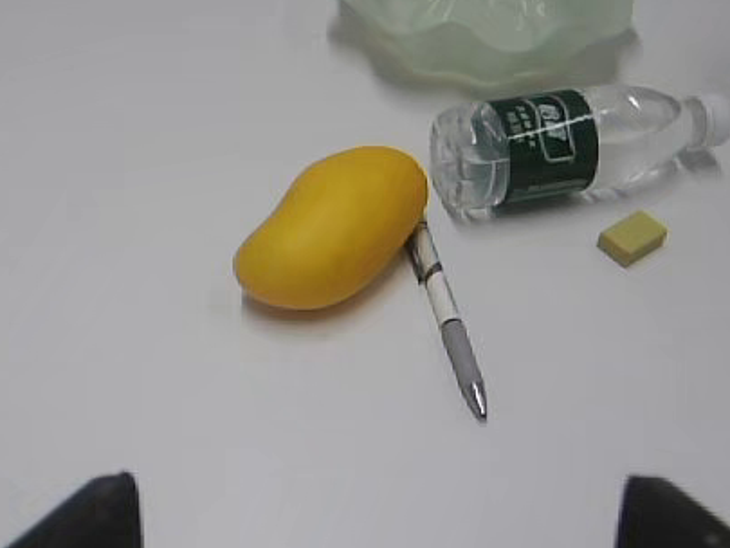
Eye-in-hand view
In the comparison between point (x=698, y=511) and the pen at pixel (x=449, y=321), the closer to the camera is point (x=698, y=511).
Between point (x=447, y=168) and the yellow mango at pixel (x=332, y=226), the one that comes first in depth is the yellow mango at pixel (x=332, y=226).
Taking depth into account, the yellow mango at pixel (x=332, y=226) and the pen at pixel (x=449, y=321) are 0.077 m apart.
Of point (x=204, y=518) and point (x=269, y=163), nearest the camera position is point (x=204, y=518).
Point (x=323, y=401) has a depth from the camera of 0.417 m.
